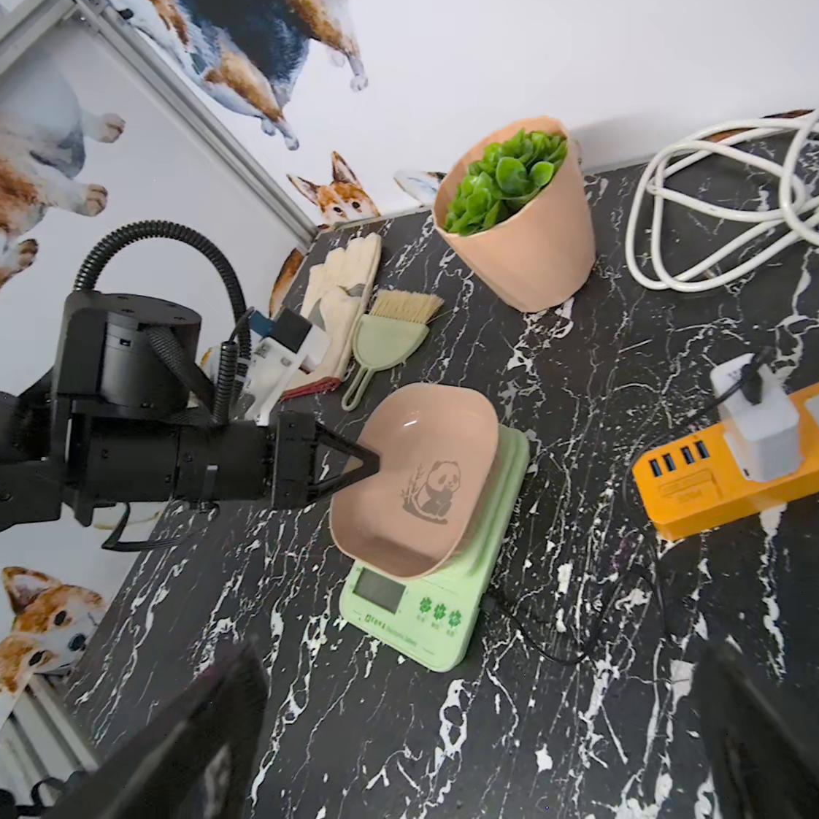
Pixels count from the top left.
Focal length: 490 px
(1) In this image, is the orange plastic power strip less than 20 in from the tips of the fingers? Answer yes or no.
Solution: Yes.
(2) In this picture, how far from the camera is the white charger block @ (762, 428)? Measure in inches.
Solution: 10.2
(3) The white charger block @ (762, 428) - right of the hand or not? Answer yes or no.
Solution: Yes.
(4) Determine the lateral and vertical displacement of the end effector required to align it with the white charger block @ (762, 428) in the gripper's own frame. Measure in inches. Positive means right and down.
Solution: [5.8, 1.8]
